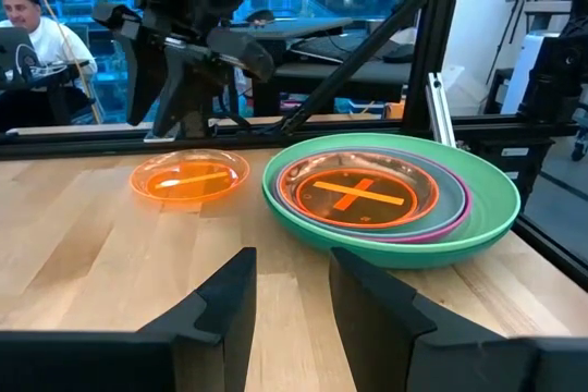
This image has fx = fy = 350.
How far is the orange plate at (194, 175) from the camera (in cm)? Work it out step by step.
Real size ≈ 15.8 cm
Edge pixels: (131, 175), (246, 175)
Size in the image = 246 − 131 = 115 px
Depth = focal length × real size ÷ size in the image = 350 × 15.8 ÷ 115 = 48.1 cm
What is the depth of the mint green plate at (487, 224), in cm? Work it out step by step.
Real size ≈ 23.0 cm
Edge pixels: (262, 181), (513, 220)
Size in the image = √((513 − 262)² + (220 − 181)²) = 254 px
Depth = focal length × real size ÷ size in the image = 350 × 23.0 ÷ 254 = 31.7 cm
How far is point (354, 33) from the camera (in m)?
1.087
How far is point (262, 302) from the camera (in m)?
0.282
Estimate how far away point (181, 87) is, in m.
0.295
